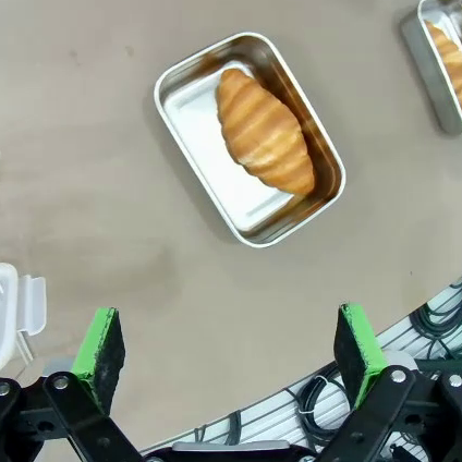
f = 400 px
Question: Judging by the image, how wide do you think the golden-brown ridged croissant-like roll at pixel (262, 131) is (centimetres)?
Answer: My estimate is 7.1 centimetres.

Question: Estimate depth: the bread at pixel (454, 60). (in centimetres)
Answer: The depth is 40.6 centimetres.

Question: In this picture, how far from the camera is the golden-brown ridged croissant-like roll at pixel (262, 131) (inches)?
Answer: It's about 14.2 inches away.

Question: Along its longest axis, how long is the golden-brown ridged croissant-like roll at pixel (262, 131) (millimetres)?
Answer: That's around 127 millimetres.

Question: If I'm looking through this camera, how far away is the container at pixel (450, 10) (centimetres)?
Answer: 43.3 centimetres.

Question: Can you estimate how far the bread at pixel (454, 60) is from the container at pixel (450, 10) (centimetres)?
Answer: About 9.8 centimetres apart.

